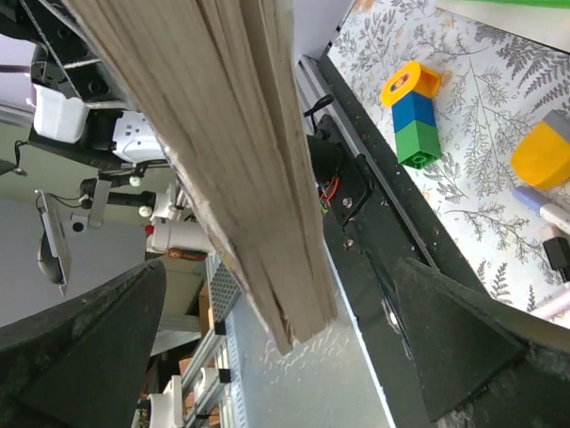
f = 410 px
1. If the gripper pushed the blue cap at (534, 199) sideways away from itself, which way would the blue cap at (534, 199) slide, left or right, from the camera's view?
right
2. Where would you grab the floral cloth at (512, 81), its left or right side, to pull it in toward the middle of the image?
left
